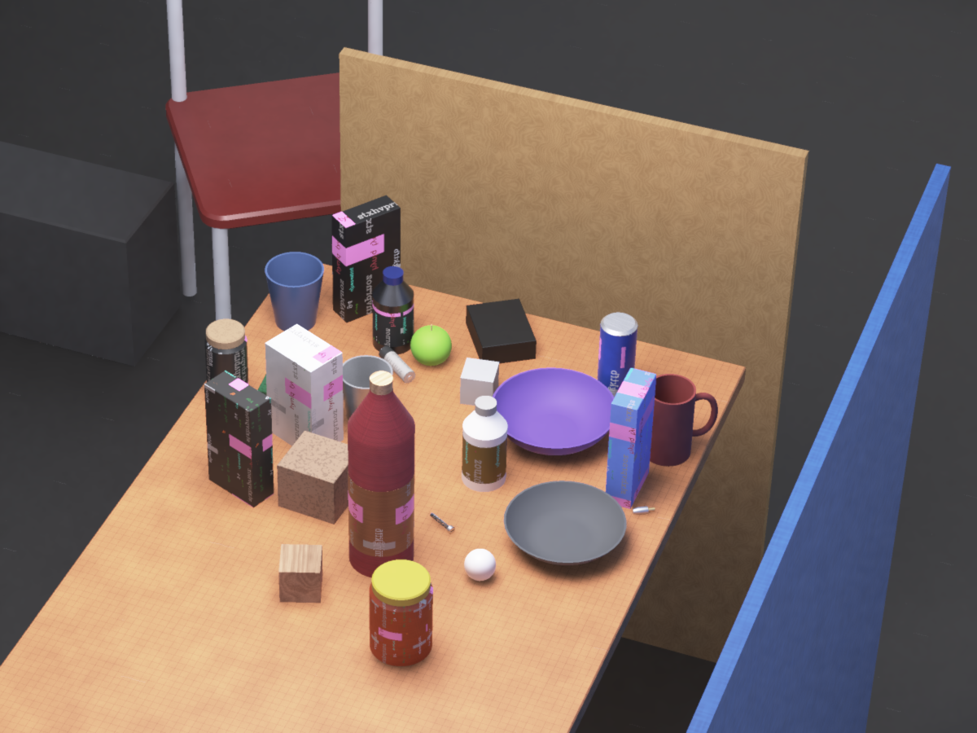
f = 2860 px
how far away is the point at column 884, row 247 from the camera in this shot
(in cm) Roughly is fine. Write numbers in words.
Five hundred eighty-four centimetres

How far off is the cube at column 300, row 573 from whoever took this picture, in cm? Roughly is fine. Write numbers in words.
Three hundred seventy-six centimetres

What's the camera depth reading for the point at column 833, row 52, in cm? Roughly is fine. Write numbers in words.
Six hundred forty-one centimetres

What's the camera's distance to the box at column 363, row 254, in cm? Roughly is fine. Write numbers in words.
Four hundred twenty-one centimetres

Looking at this photo, what's the depth of the bottle at column 484, row 447, in cm? Roughly is fine. Write numbers in words.
Three hundred ninety-three centimetres

What is the distance between the camera and the point at column 581, row 528, in cm? Roughly is fine. Write numbers in words.
Three hundred ninety-two centimetres

So how far is the bottle at column 484, row 447 from the box at column 363, row 254, in cm? Roughly is fine. Write numbers in words.
Forty-three centimetres

Camera-to-point at column 647, row 151 range, in cm? Roughly is fine. Write numbers in words.
Four hundred thirty centimetres

